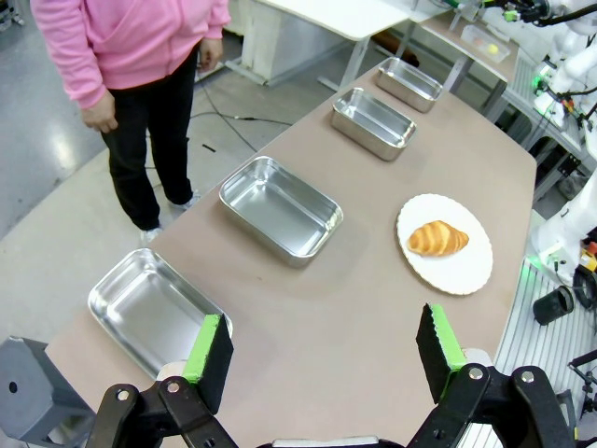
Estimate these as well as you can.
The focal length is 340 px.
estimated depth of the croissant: 23 inches
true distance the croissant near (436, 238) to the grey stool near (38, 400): 41 inches
